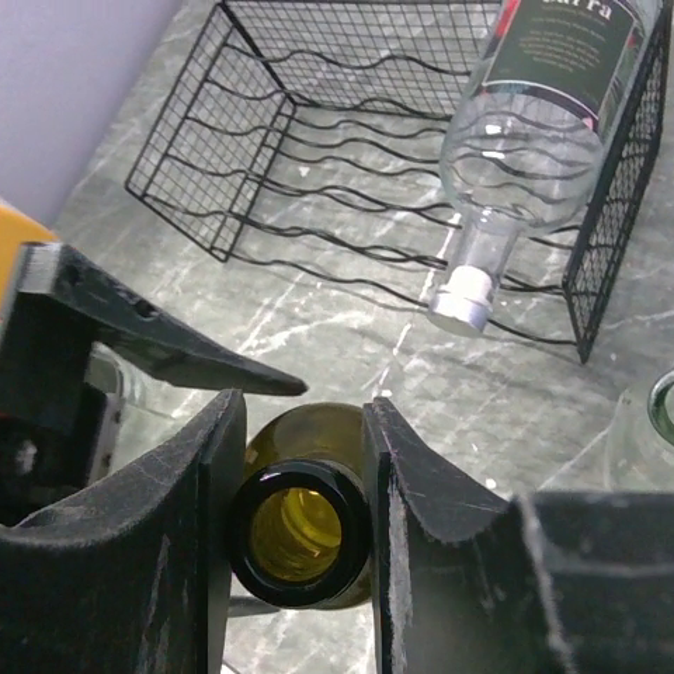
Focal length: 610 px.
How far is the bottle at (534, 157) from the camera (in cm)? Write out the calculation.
Actual size ≈ 8.8 cm
Edges: (450, 125), (595, 181)
Size in the image = √((595 − 450)² + (181 − 125)²) = 155 px
Depth = focal length × actual size / size in the image = 610 × 8.8 / 155 = 34.6 cm
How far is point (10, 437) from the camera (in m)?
0.22
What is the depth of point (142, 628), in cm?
7.2
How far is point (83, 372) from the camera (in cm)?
24.1
